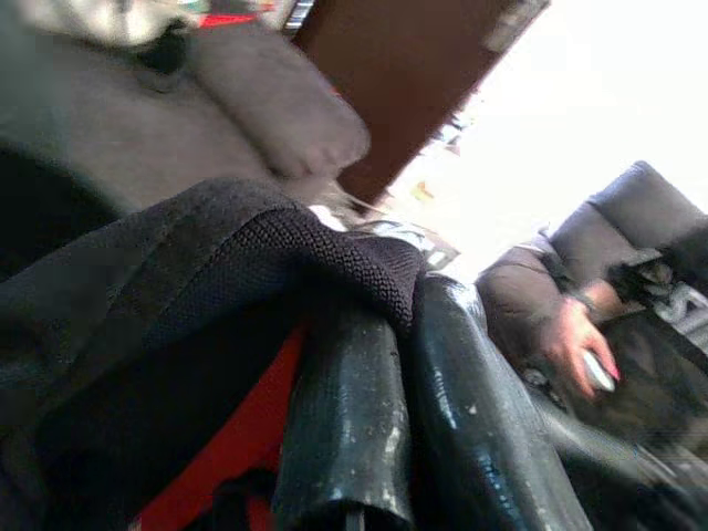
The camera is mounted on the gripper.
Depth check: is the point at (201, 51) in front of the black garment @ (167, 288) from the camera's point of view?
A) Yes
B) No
B)
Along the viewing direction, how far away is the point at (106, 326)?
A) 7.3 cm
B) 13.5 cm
A)
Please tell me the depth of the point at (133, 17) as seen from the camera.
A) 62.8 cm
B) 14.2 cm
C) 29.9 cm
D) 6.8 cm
A)
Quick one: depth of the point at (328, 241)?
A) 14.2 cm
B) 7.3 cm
B)
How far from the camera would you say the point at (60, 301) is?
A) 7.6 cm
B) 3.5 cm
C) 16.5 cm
A)
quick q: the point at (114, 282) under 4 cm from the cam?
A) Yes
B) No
B)
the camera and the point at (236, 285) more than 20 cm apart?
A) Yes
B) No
B)
